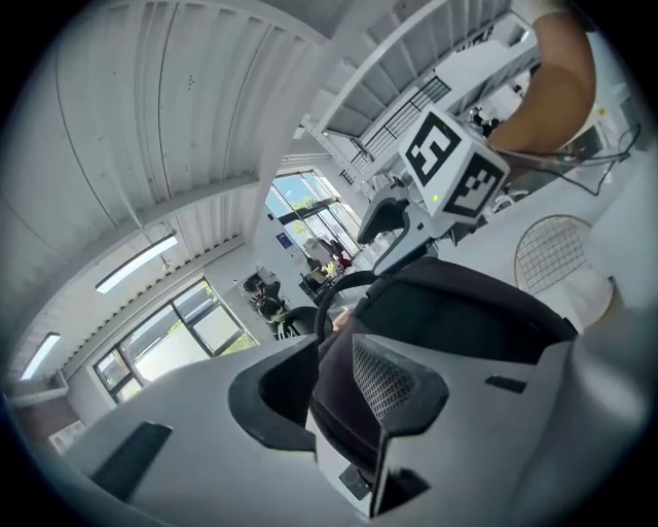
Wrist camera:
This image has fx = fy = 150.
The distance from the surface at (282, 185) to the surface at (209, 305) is 4.61 metres.
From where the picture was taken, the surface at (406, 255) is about 0.18 metres away.
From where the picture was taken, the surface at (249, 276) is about 3.26 metres away.
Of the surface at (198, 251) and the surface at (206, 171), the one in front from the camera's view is the surface at (206, 171).
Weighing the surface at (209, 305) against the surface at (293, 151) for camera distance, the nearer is the surface at (209, 305).
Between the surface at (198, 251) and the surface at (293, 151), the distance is 4.70 metres.
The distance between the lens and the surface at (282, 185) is 5.32 metres.
